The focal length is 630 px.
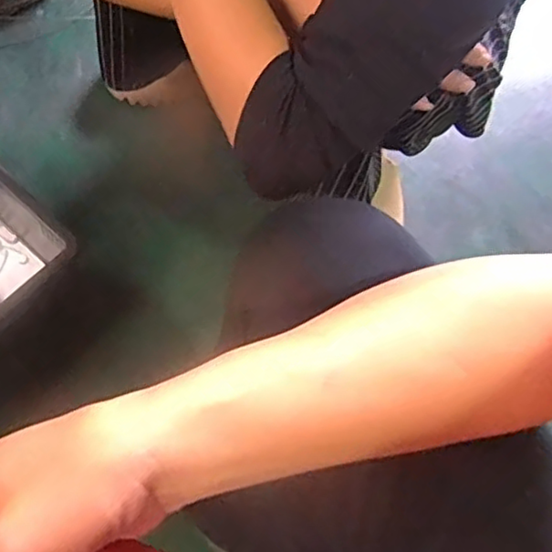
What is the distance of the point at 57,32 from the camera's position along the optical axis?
2.728 feet

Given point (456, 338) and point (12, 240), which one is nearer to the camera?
point (456, 338)

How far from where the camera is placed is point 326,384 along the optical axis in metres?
0.264

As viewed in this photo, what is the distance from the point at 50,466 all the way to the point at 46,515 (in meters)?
0.016

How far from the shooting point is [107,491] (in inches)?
8.77

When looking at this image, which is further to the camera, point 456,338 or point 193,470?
point 456,338

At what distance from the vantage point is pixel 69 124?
806mm

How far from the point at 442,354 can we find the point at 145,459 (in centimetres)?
13.0

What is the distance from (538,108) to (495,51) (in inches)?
21.78

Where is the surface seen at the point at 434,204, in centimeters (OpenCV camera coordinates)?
(20.9, -10.0, 89.2)

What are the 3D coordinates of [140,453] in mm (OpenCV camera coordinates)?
(-49, 63, 230)

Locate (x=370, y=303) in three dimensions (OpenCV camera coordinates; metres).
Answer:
(0.040, 0.011, 0.290)

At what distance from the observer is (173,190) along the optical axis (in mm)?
794

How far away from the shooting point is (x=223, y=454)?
0.248 meters

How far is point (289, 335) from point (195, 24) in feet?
0.796

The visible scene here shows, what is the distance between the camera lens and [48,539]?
0.216 metres

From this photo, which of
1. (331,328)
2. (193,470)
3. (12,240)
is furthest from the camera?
(12,240)

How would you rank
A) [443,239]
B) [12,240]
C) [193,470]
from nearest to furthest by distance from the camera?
[193,470] → [12,240] → [443,239]

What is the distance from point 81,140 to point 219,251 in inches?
9.57

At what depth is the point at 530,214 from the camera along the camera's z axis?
0.905 metres

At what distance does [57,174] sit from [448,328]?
610 millimetres

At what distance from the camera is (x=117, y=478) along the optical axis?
0.225 meters
